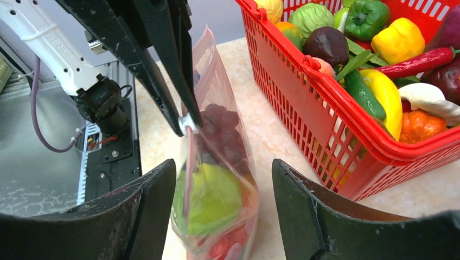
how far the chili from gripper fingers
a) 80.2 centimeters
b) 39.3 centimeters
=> b)
